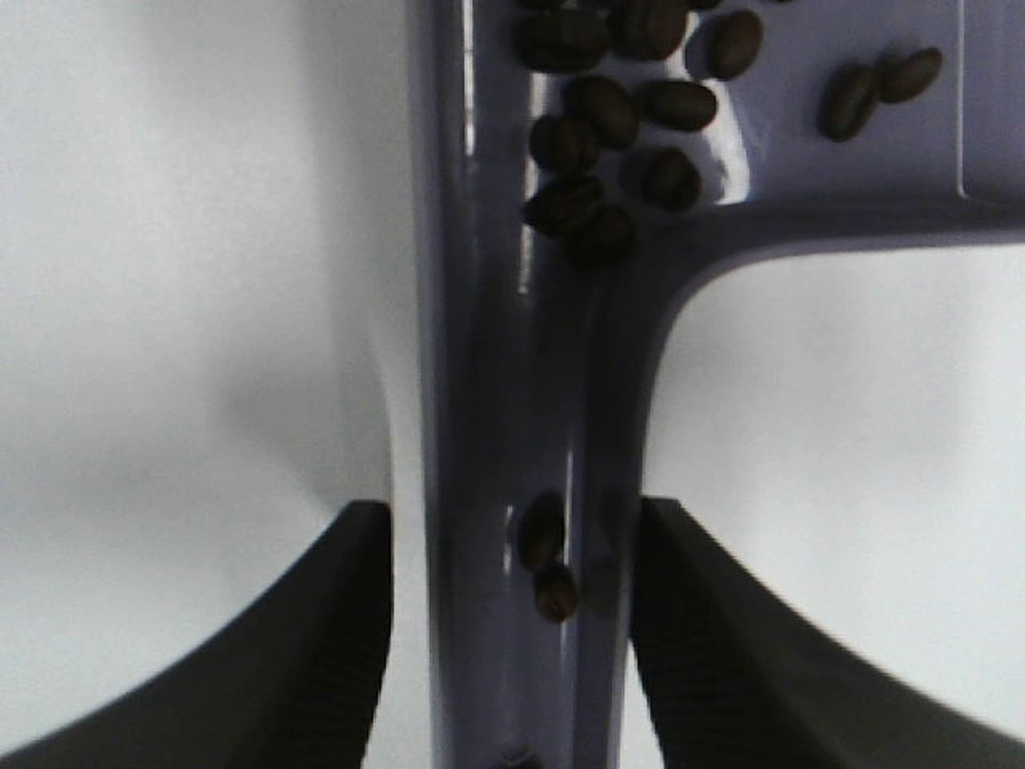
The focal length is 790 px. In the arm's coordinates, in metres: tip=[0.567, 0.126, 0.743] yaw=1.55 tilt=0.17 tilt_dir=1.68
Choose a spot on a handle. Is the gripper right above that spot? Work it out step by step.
Handle: pixel (513, 401)
Spot straight below the gripper: (495, 513)
Offset right in the image ≈ 0.003 m
Offset up in the image ≈ 0.020 m
Image right, in the arm's axes = (cos(yaw), sin(yaw)) = (cos(1.55), sin(1.55)) = (0.021, 1.000)
Image up, in the arm's axes = (-sin(yaw), cos(yaw)) = (-1.000, 0.021)
Move = offset right × image right + offset up × image up = 0.003 × (0.021, 1.000) + 0.020 × (-1.000, 0.021) = (-0.020, 0.003) m
New position = tip + move = (0.567, 0.126) + (-0.020, 0.003) = (0.547, 0.129) m
Distance to move = √((-0.020)² + 0.003²) = 0.02022 m
Lined up (within 0.02 m)? 0.02022 ≥ 0.02, so no
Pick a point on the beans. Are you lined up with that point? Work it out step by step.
Beans: pixel (617, 114)
Spot straight below the gripper: (495, 513)
Offset right in the image ≈ 0.017 m
Offset up in the image ≈ 0.064 m
Image right, in the arm's axes = (cos(yaw), sin(yaw)) = (cos(1.55), sin(1.55)) = (0.021, 1.000)
Image up, in the arm's axes = (-sin(yaw), cos(yaw)) = (-1.000, 0.021)
Move = offset right × image right + offset up × image up = 0.017 × (0.021, 1.000) + 0.064 × (-1.000, 0.021) = (-0.064, 0.018) m
New position = tip + move = (0.567, 0.126) + (-0.064, 0.018) = (0.503, 0.144) m
Distance to move = √((-0.064)² + 0.018²) = 0.066 m
Lined up (within 0.02 m)? 0.066 ≥ 0.02, so no
